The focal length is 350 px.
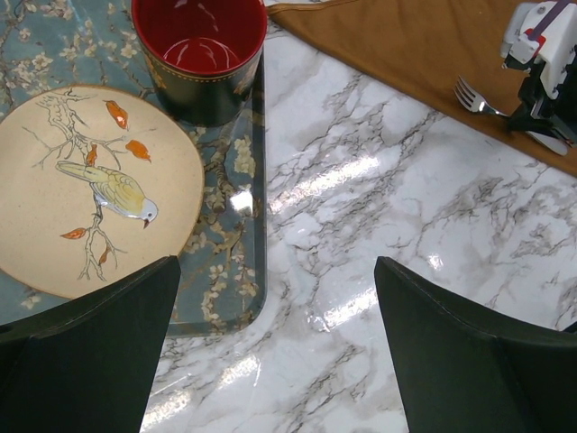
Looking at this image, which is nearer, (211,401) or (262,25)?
(262,25)

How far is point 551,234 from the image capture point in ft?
1.499

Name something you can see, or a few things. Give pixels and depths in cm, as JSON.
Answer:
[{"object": "dark green tray", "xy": [255, 225], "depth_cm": 37.9}]

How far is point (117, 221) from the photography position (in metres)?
0.343

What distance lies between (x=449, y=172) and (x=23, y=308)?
0.484 meters

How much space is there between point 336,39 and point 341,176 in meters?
0.167

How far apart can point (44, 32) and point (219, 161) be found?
0.220m

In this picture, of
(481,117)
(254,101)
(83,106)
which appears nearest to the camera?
(83,106)

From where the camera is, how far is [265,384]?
0.370 m

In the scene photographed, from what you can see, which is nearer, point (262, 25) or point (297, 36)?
point (262, 25)

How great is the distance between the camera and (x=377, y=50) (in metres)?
0.434

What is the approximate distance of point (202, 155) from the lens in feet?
1.235

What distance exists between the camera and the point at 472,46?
463mm

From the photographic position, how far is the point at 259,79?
1.277 ft

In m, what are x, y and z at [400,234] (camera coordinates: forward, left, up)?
(0.417, -0.130, -0.016)

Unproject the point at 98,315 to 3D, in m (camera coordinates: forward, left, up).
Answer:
(0.089, 0.049, -0.024)

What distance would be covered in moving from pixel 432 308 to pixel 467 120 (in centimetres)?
42.9

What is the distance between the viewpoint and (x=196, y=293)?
1.187 ft
